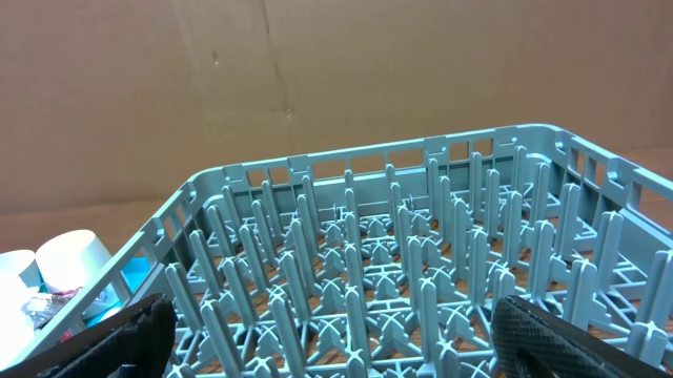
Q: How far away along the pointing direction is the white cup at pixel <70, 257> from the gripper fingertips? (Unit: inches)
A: 9.1 inches
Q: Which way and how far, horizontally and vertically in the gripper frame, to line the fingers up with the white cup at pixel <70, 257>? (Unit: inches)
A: 11.4 inches left, 6.0 inches down
